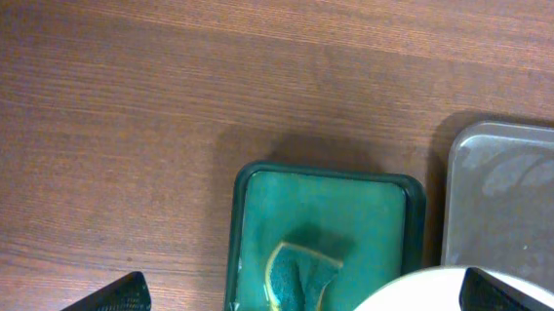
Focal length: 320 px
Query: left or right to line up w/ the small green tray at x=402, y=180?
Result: Right
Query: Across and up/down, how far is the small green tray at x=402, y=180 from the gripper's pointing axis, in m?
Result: 0.099 m to the right and 0.076 m down
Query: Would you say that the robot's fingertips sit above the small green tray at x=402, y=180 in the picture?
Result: No
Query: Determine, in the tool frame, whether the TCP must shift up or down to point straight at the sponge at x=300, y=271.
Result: Down
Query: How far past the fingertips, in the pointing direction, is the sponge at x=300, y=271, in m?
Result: About 0.169 m
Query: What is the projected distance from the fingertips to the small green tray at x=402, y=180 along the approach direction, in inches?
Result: About 8.7 in
